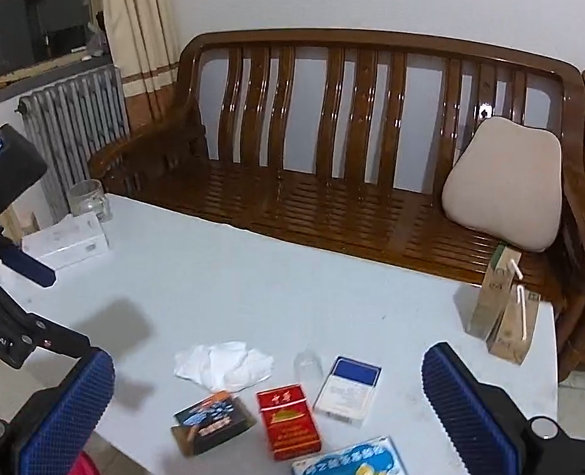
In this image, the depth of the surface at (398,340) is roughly 0.52 m.
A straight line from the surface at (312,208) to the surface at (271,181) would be 0.28 m long.
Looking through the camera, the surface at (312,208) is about 1.32 m away.
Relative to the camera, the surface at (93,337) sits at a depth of 0.53 m.
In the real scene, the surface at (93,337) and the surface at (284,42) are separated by 1.33 m, point to point.
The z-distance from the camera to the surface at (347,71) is 1.41 m.
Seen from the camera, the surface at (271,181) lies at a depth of 1.52 m.
